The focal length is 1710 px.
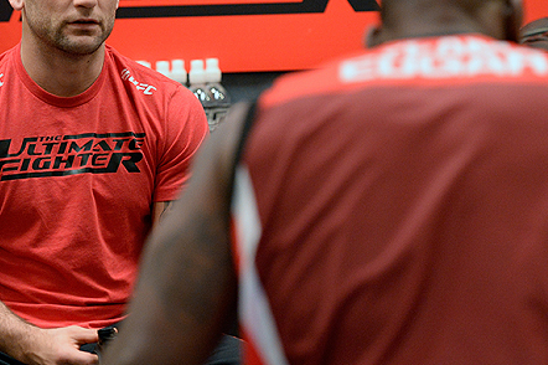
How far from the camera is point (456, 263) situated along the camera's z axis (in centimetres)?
148

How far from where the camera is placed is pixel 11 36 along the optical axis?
17.6 feet

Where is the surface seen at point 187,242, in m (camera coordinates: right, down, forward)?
(-0.08, 0.06, 1.64)

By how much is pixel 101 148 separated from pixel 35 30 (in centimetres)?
30

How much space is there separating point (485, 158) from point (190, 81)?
3.84 metres

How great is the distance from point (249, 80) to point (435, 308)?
4126 millimetres

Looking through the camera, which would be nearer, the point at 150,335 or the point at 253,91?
the point at 150,335

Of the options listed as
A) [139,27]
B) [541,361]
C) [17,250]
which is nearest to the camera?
[541,361]

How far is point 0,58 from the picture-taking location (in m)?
3.93

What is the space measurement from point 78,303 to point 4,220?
234 mm

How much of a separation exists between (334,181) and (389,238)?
0.23ft

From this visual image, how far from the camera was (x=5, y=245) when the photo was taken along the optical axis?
3586 mm

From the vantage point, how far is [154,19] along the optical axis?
5434 mm

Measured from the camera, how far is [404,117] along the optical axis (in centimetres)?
149

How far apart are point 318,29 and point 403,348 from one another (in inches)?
161

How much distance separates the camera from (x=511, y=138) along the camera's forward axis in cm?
148

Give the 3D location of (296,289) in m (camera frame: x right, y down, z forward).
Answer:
(0.02, 0.10, 1.53)

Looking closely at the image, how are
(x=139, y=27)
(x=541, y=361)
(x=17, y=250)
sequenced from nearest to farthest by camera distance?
(x=541, y=361) → (x=17, y=250) → (x=139, y=27)

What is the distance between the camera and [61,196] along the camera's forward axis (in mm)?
3603

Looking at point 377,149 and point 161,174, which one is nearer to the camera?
point 377,149

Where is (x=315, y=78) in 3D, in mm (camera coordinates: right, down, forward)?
(39, -98, 1608)

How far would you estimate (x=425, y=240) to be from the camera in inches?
57.3

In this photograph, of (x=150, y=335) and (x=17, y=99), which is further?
(x=17, y=99)
